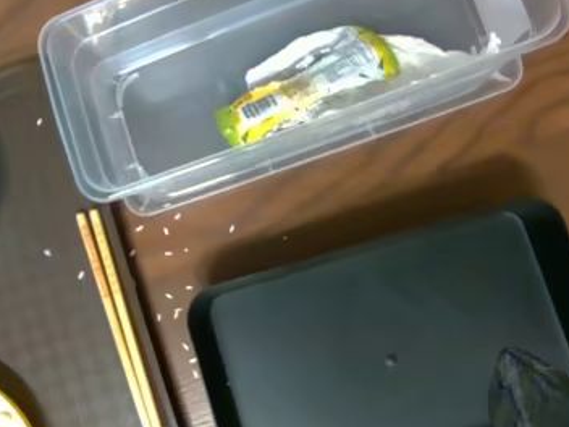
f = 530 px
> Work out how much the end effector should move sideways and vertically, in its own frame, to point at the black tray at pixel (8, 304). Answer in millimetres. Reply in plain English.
The gripper should go 184 mm left and 193 mm down.
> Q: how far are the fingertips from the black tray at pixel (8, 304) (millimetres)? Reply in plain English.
Estimated at 395 mm.
